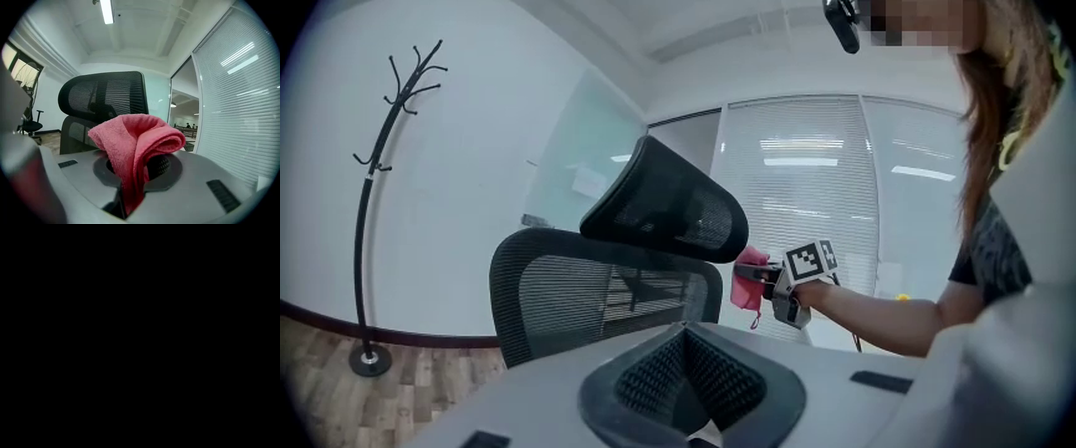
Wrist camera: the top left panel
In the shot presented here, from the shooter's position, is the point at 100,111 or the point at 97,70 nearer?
the point at 100,111

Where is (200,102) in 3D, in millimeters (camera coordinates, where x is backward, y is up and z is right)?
(-692, 103, 790)

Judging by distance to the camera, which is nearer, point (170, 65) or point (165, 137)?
point (165, 137)

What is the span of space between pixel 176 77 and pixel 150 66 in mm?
867

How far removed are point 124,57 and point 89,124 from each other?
243.5 cm

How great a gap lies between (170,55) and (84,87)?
2558mm

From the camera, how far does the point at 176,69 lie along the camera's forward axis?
134.1cm

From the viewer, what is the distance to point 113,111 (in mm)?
180

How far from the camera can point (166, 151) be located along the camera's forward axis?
6.9cm

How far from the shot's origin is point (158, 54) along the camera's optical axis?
6.240ft

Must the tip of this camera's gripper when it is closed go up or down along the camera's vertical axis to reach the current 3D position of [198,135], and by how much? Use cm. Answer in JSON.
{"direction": "down", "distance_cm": 25.6}

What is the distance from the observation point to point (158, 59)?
6.301ft

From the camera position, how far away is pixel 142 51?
1905mm

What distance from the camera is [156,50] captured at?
5.995 ft

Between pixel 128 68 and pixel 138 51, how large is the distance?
968 millimetres

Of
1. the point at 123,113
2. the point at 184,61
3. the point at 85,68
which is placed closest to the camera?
the point at 123,113

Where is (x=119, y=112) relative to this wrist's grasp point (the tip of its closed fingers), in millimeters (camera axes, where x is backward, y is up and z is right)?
(-66, 47, -48)

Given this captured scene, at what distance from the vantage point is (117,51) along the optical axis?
1.822 m

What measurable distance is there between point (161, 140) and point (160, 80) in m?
1.880

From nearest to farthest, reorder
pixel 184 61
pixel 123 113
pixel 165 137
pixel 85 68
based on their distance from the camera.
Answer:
pixel 165 137
pixel 123 113
pixel 184 61
pixel 85 68

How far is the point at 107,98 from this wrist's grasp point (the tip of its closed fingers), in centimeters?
14.9

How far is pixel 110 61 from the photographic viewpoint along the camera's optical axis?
1.709 m

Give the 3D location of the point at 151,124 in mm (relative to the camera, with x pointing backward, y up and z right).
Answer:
(-87, -18, 15)

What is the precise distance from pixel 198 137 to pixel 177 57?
5.986ft

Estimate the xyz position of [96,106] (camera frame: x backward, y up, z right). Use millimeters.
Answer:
(-189, 11, -140)

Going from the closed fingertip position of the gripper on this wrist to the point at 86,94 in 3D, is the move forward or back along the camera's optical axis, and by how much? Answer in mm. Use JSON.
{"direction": "forward", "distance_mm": 82}

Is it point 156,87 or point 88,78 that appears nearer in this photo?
point 88,78
